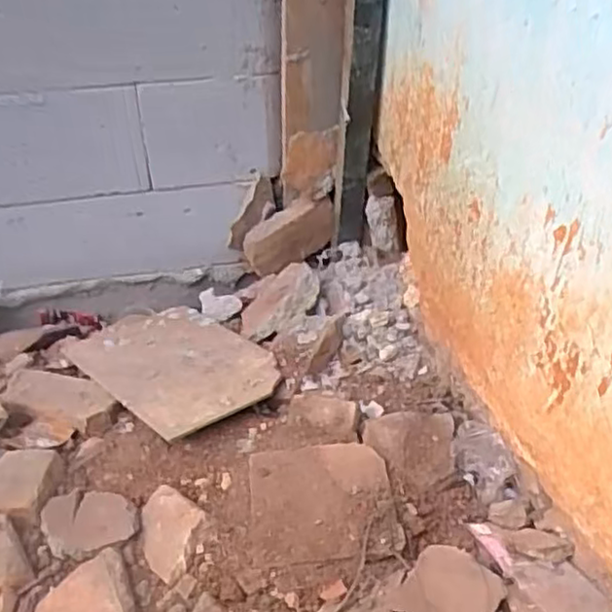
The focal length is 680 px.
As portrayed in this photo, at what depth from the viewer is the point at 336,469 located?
996 millimetres

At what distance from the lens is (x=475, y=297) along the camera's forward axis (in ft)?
3.681

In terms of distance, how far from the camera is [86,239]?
1.607 m

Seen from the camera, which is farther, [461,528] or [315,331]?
[315,331]

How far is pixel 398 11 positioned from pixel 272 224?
493mm

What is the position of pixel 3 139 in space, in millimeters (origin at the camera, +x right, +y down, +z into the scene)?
(-617, -320, 1493)

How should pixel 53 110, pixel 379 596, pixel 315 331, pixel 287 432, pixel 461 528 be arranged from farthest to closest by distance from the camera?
pixel 53 110 > pixel 315 331 > pixel 287 432 > pixel 461 528 > pixel 379 596

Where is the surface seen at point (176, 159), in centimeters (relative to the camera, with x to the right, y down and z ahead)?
(-27.6, -29.5, 155.5)

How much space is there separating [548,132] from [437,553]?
21.85 inches

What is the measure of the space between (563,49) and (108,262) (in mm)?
1094

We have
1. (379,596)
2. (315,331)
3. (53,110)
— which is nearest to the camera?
(379,596)

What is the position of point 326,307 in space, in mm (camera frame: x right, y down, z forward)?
(43, 17, 1442)

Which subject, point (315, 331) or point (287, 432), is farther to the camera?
point (315, 331)

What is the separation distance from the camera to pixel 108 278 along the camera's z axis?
1.649 meters

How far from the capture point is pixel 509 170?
100.3 centimetres

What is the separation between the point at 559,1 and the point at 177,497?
31.11 inches

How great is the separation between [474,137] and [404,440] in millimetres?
469

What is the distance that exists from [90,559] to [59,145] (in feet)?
3.044

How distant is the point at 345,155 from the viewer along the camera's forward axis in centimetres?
153.2

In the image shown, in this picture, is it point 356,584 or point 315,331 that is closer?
point 356,584

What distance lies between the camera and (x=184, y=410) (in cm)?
110.8

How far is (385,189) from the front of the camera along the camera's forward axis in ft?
5.006

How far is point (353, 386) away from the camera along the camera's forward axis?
1.224 meters
